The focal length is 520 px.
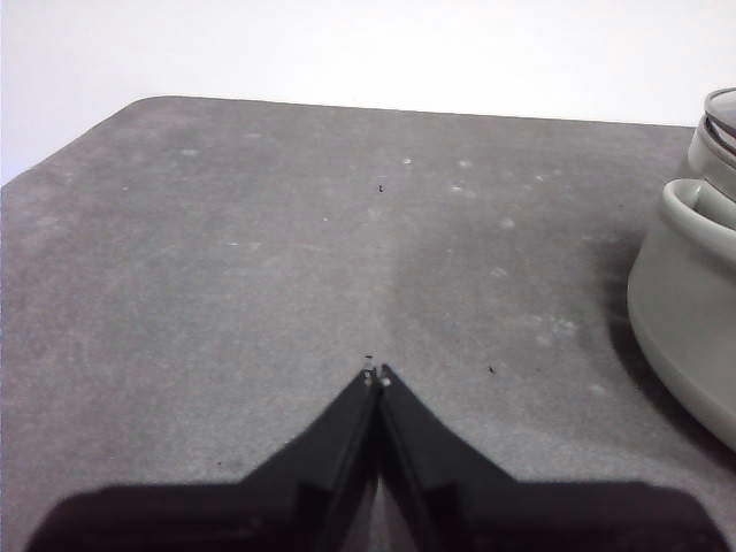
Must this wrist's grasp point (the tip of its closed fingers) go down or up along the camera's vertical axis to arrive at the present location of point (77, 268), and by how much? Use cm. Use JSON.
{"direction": "up", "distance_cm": 3.3}

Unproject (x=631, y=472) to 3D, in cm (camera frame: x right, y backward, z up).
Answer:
(12.4, -25.5, -9.5)

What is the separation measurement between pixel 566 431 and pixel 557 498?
0.24 m

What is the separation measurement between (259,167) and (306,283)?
0.23 meters

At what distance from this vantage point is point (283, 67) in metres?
0.73

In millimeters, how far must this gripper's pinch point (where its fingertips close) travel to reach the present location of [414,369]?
178

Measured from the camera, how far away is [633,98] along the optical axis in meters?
0.74

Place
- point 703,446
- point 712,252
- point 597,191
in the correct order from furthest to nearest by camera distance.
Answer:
1. point 597,191
2. point 703,446
3. point 712,252

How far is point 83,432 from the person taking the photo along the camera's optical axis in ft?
0.85

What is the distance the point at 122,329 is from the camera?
0.32m

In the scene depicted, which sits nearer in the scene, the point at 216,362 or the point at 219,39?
the point at 216,362

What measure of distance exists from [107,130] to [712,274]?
642 mm

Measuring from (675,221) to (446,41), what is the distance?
0.56 metres

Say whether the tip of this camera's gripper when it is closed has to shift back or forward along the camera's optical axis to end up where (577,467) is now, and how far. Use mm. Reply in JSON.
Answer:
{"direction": "forward", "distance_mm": 123}

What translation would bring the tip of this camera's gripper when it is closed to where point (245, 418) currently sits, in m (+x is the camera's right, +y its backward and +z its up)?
(-0.068, -0.138, -0.046)

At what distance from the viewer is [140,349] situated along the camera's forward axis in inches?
12.24

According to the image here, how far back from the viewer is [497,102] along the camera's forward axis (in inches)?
29.45

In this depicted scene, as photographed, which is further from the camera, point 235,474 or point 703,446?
point 703,446

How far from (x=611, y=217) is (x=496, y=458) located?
313 mm

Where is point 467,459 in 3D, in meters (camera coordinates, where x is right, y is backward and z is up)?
(0.015, -0.084, -0.029)

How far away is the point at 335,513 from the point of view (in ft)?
0.25

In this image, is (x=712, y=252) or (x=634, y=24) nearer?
(x=712, y=252)

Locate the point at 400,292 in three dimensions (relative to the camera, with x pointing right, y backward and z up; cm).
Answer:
(1.7, -37.2, -1.1)

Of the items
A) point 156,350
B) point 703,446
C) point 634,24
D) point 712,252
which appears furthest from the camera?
point 634,24

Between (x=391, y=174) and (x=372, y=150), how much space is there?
0.07 metres

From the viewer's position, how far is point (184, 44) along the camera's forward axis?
71.1 centimetres

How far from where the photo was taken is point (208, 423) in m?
0.27
